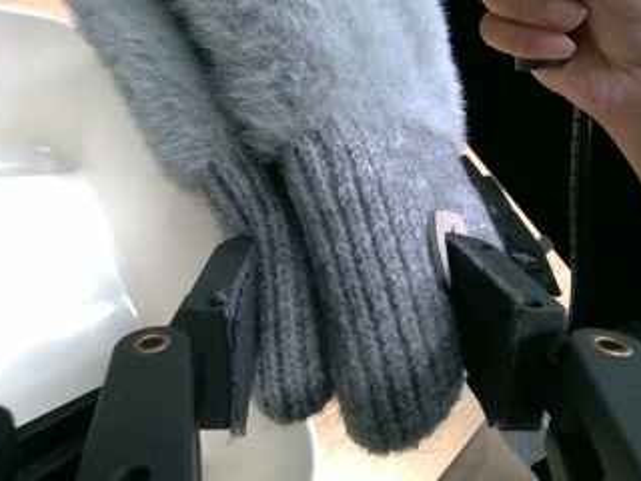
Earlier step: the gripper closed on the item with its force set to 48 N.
What's the depth of the spot at (321, 257) in this frame in cm? Number only.
8.8

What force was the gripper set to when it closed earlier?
The gripper's force was set to 48 N.

Would you say the spot at (391, 299) lies more than 4.4 centimeters from where the camera is?
yes

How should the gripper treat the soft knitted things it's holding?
Hold them with gentle but steady pressure so the knit doesn't snag or slip out.

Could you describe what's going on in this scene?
A black two-jawed gripper is holding a pair of fuzzy, ribbed grey mittens. Behind them are a glossy white container on the left and a light wooden surface. A person's hand is visible in the upper right corner, against a dark background.

Tell me the distance from the viewpoint to the grey mittens at (361, 291). Give it in cm. Number only.
8.5

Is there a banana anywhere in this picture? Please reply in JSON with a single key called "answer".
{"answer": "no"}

